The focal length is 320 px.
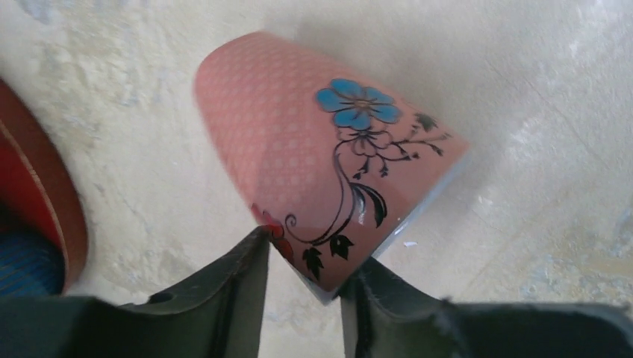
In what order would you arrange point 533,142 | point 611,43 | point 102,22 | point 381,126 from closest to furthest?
point 381,126
point 611,43
point 533,142
point 102,22

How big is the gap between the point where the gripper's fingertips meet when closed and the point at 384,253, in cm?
7.6

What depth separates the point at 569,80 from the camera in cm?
13.8

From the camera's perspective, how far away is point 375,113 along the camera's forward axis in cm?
11.2

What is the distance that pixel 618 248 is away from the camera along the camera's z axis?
16.1cm

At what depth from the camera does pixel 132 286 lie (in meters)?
0.31

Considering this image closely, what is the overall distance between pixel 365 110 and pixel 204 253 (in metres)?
0.20

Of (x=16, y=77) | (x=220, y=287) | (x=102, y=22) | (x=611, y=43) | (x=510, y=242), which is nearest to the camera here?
(x=220, y=287)

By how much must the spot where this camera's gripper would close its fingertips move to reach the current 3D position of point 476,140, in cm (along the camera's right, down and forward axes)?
(8.6, -4.5, 1.2)

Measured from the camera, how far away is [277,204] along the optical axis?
4.46 inches

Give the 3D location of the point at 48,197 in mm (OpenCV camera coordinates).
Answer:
(-209, 12, 243)

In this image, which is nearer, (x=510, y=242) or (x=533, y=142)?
(x=533, y=142)

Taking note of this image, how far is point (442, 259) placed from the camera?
193 millimetres

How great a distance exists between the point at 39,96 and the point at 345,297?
277mm

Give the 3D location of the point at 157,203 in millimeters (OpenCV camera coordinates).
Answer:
(-128, 17, 248)

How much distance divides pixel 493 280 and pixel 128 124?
0.26 m

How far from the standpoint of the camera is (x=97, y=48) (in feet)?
0.67

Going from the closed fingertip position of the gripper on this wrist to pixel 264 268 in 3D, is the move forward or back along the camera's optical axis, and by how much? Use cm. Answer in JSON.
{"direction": "back", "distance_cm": 2.0}

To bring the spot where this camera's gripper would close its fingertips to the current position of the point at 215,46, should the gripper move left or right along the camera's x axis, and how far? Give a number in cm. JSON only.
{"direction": "left", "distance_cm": 5.2}

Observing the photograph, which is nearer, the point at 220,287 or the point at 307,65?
the point at 220,287

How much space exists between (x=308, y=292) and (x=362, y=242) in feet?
0.51

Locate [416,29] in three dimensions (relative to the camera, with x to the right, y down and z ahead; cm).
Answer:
(4.4, -7.1, 14.8)

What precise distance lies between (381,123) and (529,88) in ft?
0.28

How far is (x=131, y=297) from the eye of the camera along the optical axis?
1.031 ft

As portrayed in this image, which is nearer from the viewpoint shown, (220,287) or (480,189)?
(220,287)

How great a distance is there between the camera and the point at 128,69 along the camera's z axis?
0.673ft
